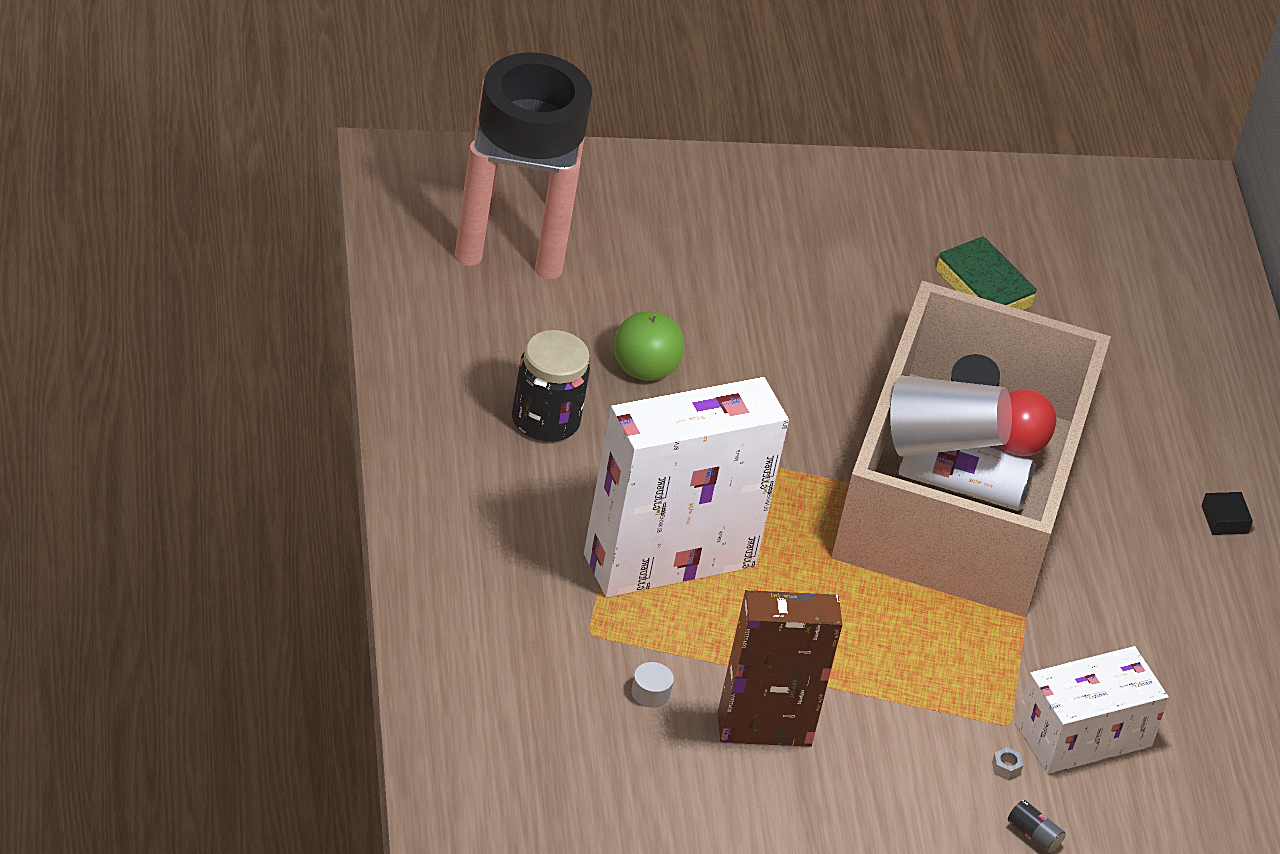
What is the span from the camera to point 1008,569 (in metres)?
4.01

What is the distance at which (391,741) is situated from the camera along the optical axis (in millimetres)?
3827

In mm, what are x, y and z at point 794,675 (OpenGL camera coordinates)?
(143, -230, -3818)

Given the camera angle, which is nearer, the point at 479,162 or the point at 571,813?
the point at 571,813

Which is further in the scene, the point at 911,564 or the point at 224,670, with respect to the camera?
the point at 224,670

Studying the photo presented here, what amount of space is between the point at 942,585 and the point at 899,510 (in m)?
0.10

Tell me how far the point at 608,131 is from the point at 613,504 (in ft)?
5.36

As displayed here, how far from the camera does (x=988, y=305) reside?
4.19 m

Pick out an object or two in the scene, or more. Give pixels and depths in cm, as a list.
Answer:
- sponge [985, 274]: 436.4 cm

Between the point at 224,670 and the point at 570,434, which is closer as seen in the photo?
the point at 570,434

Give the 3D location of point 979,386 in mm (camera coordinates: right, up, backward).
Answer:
(335, 40, -4059)

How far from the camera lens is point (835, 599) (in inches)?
149.31

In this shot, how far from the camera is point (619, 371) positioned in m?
4.22

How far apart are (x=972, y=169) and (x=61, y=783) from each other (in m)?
1.22

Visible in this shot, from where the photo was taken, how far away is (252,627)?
4779 millimetres

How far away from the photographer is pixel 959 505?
156.58 inches

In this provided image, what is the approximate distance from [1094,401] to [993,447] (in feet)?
0.47

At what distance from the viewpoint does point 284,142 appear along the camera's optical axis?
5.39m
